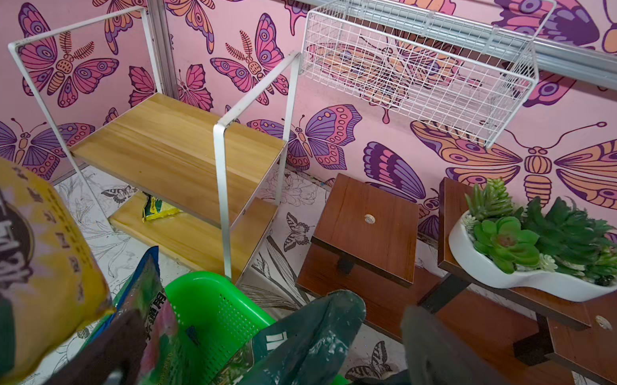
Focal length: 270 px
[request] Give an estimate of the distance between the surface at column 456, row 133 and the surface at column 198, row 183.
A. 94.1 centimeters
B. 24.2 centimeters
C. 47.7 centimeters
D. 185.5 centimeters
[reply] C
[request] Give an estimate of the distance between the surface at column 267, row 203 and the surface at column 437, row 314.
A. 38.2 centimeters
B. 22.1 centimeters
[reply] A
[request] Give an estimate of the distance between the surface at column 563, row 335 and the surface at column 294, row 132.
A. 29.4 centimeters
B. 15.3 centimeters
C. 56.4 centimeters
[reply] C
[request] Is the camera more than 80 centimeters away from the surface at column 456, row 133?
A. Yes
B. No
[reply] B
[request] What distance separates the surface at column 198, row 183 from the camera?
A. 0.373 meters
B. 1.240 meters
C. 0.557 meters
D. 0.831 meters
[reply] A
